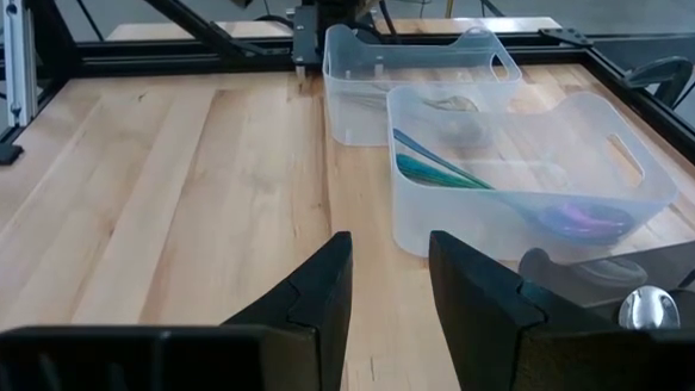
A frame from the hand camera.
**Question:** Does the purple-blue bowl at column 583, row 215 sit on the left-hand side of the gripper in this picture? Return a boolean.
**Answer:** False

**Question:** Tell me whether the teal handle at column 427, row 169 is left or right of the end effector.
**Answer:** right

**Question:** The purple-blue bowl at column 583, row 215 — how far ahead of the fingertips along the approach axis? Answer in m. Digits only.
**Answer:** 0.146

**Question:** Distance from the jaw tips to the teal handle at column 427, row 169 along the approach axis? Answer in m. Digits only.
**Answer:** 0.262

